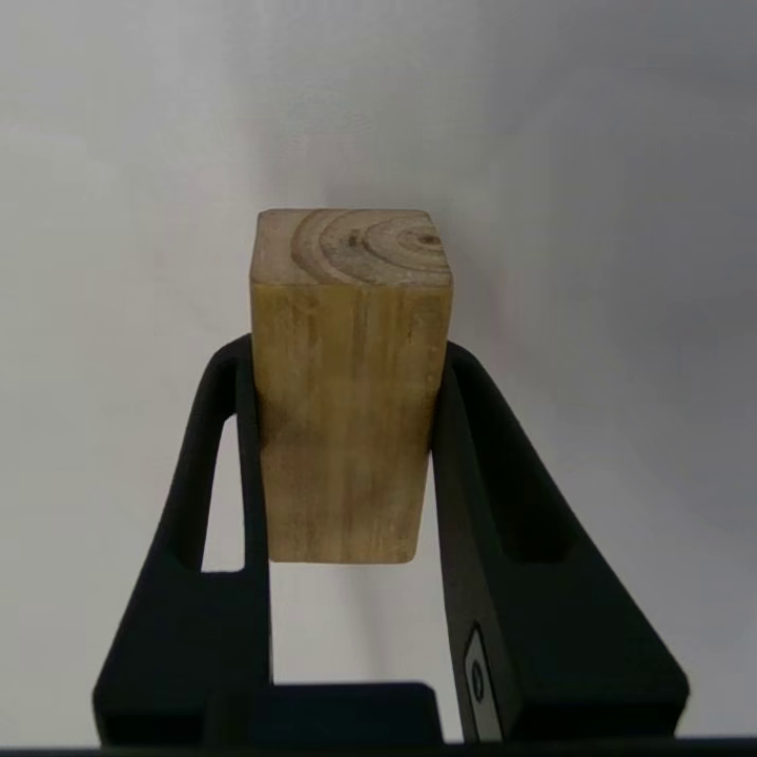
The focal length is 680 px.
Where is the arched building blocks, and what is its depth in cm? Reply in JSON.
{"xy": [348, 390], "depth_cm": 10.8}
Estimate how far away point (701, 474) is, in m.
0.16
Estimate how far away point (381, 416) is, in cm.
11.0
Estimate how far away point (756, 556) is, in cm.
16.5
